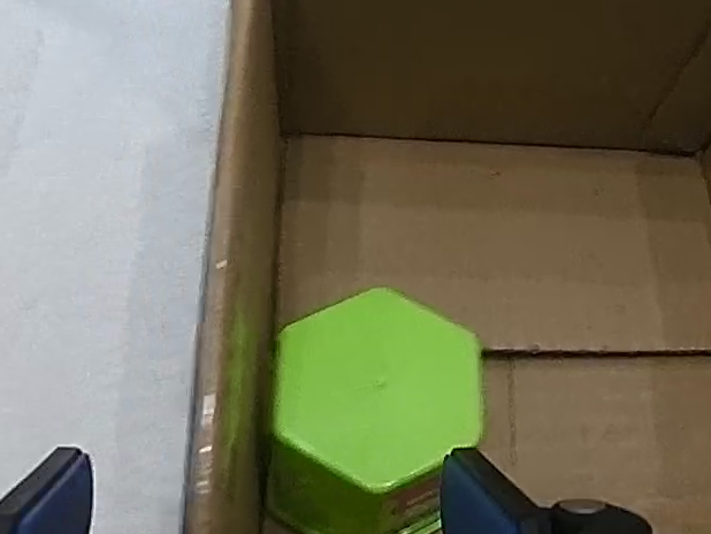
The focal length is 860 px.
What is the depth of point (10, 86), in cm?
28.6
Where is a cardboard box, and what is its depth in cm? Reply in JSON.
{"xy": [613, 151], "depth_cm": 26.1}
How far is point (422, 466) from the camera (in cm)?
17.5
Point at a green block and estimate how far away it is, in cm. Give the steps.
Location: (377, 384)
Opposite edges: (273, 419), (481, 432)
Apparent size = √((481 - 273)² + (432 - 419)²) = 208 px
True size ≈ 4.5 cm
Depth = focal length × true size / apparent size = 860 × 4.5 / 208 = 18.6 cm
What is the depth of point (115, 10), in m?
0.297
